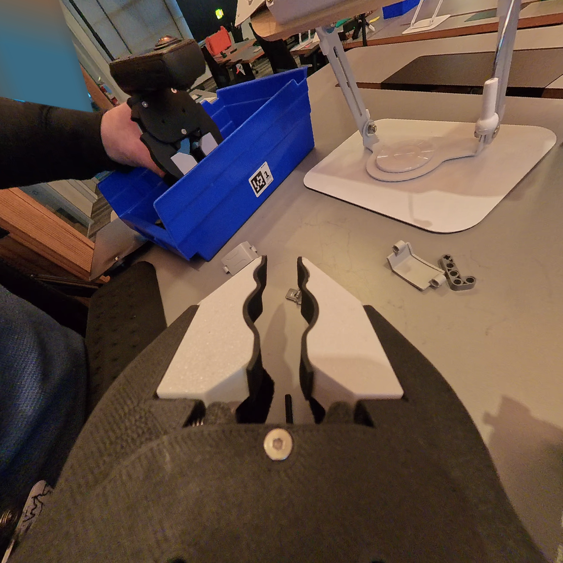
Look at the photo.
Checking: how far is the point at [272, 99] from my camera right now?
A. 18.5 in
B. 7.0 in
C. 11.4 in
C
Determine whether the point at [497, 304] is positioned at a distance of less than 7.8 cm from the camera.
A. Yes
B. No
B
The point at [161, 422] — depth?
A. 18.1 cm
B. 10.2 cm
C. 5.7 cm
C
